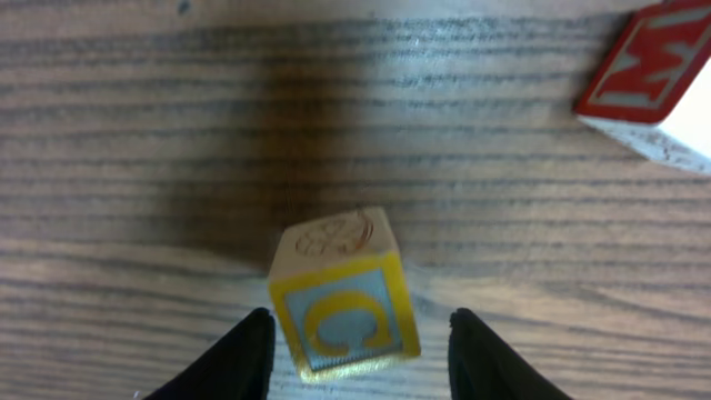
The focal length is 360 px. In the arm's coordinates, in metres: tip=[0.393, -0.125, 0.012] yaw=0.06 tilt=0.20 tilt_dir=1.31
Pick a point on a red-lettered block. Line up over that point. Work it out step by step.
Red-lettered block: pixel (646, 103)
Spot straight below the gripper: (353, 328)
Error right in the picture: about 0.064 m
Error up in the picture: about 0.058 m
Picture right, in the arm's axes = (cos(yaw), sin(yaw)) = (cos(0.06), sin(0.06)) = (0.998, 0.060)
Picture up, in the arm's axes = (-sin(yaw), cos(yaw)) = (-0.060, 0.998)
Move = error right * picture right + error up * picture up = 0.064 * (0.998, 0.060) + 0.058 * (-0.060, 0.998) = (0.060, 0.062) m
Goal = tip + move = (0.393, -0.125) + (0.060, 0.062) = (0.453, -0.063) m
Length of the move = sqrt(0.060^2 + 0.062^2) = 0.086 m
Lined up before moving (within 0.02 m)? 0.086 >= 0.02, so no
